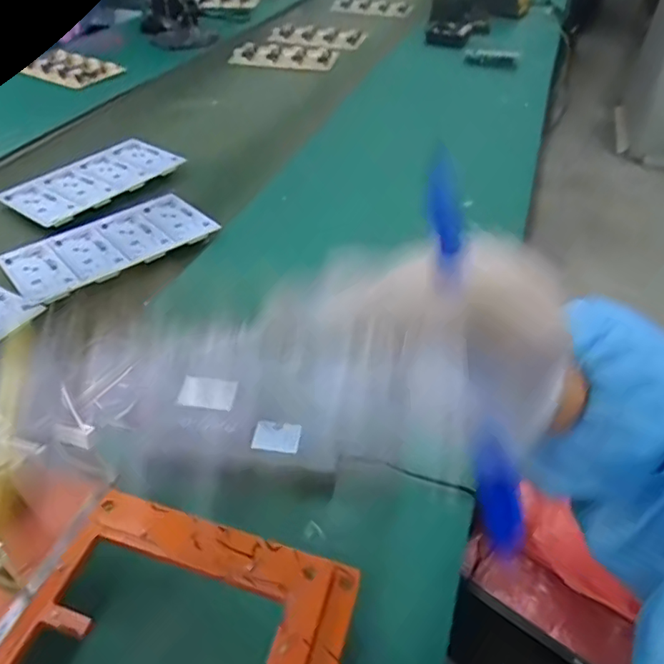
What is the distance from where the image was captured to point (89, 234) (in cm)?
65.6

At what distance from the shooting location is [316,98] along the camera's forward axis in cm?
116.4

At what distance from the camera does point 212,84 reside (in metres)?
1.035

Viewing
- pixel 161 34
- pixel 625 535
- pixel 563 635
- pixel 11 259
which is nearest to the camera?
pixel 625 535

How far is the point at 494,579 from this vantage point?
3.599 feet

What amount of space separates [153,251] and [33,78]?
76.7 centimetres

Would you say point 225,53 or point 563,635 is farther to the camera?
point 225,53

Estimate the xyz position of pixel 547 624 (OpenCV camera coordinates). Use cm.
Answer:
(41.8, 56.8, 105.0)

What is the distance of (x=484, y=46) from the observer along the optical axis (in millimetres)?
1311

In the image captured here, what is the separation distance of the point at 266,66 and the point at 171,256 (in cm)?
75.6

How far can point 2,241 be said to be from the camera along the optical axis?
0.648 meters

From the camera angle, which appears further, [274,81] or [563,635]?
[274,81]

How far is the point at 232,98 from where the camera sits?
102.1cm

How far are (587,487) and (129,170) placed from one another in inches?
28.29

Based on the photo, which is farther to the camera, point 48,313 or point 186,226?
point 186,226

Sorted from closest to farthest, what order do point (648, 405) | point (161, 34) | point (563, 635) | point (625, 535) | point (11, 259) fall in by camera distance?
point (648, 405), point (625, 535), point (11, 259), point (563, 635), point (161, 34)

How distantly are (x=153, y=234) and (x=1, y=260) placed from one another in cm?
16.9

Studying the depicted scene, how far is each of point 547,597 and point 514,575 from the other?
0.070 metres

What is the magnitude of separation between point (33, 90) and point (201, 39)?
0.404 m

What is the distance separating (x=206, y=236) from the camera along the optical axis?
654 millimetres

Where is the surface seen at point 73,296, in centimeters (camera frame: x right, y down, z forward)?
(-27.4, -3.8, 57.5)

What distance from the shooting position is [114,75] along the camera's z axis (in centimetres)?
112.0

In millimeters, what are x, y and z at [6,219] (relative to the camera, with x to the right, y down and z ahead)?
(-408, -141, 680)
